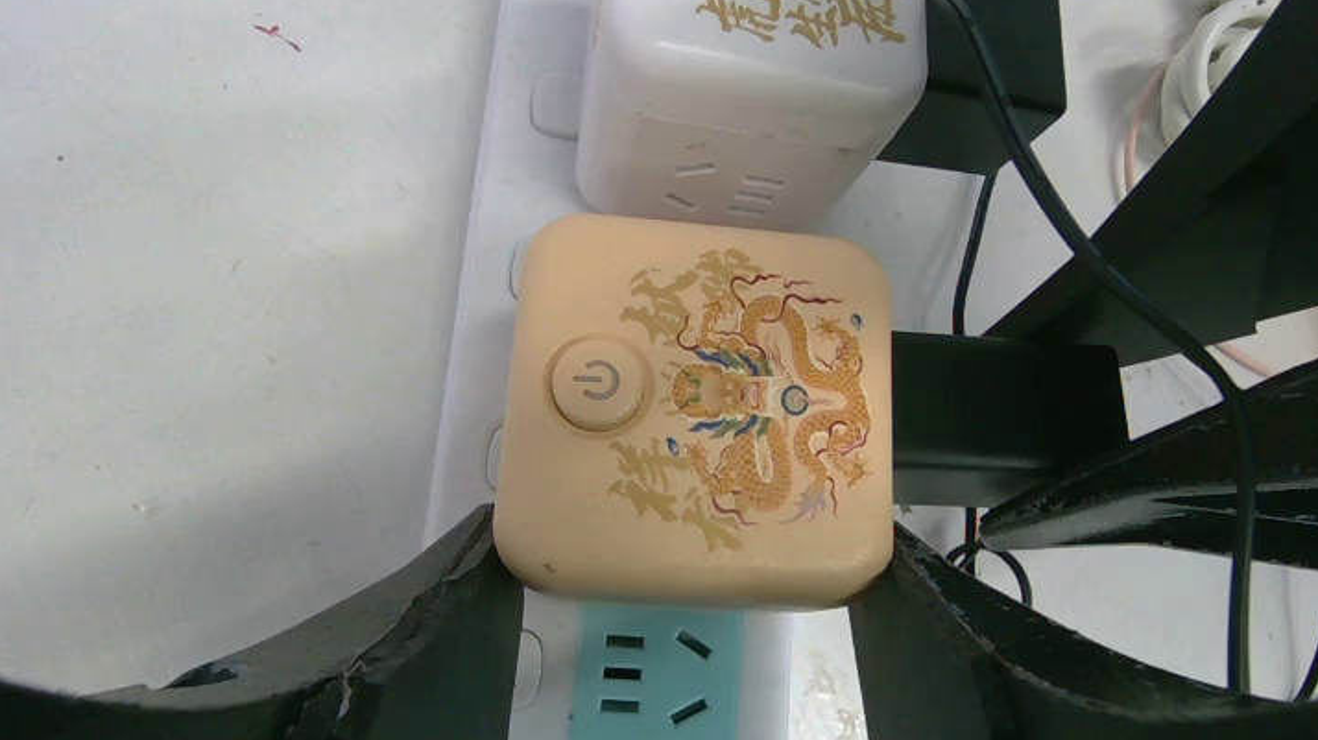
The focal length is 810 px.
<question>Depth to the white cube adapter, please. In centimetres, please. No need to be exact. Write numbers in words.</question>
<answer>fourteen centimetres</answer>
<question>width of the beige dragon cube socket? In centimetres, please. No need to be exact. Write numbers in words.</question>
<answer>six centimetres</answer>
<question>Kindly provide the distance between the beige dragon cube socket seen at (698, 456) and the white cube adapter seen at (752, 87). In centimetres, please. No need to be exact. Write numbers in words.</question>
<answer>seven centimetres</answer>
